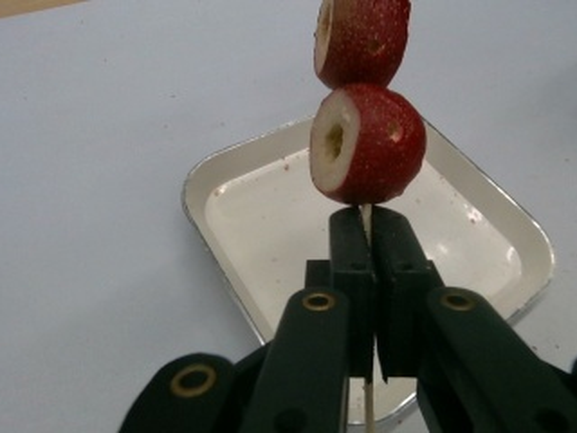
The spot at pixel (262, 190) and the spot at pixel (242, 51): which of them is farther from the lens?
1: the spot at pixel (242, 51)
2: the spot at pixel (262, 190)
1
camera to the spot at pixel (370, 291) distance pls
1: 5.4 centimetres
2: 7.7 centimetres
2
From where this photo was taken, how far away is the spot at pixel (523, 183)?
1: 23.4 centimetres
2: 12.8 centimetres
1
Depth estimate for the spot at pixel (264, 325), please.
1: 27.2 centimetres
2: 17.4 centimetres
2
please estimate depth for the spot at pixel (269, 96)
1: 26.8 centimetres
2: 41.5 centimetres
3: 17.3 centimetres
4: 11.2 centimetres
1
What's the distance to the spot at pixel (289, 249) from the camera position?
1: 19.8 centimetres
2: 37.6 centimetres
1
